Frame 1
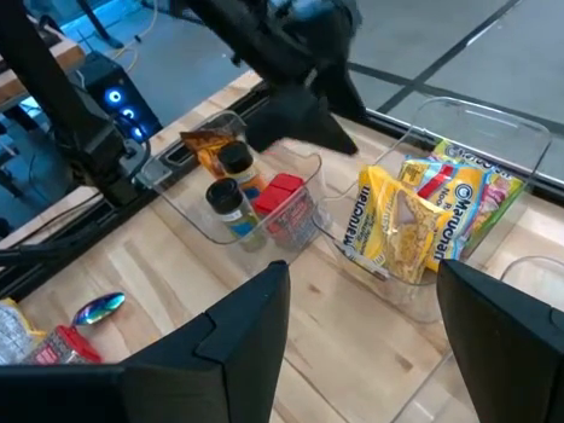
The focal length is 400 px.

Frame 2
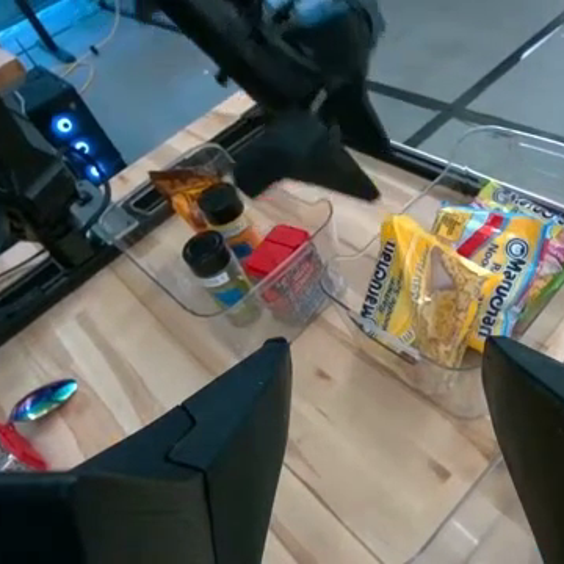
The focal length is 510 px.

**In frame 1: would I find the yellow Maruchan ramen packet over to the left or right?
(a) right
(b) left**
a

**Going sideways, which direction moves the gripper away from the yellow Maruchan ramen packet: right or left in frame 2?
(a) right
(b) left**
b

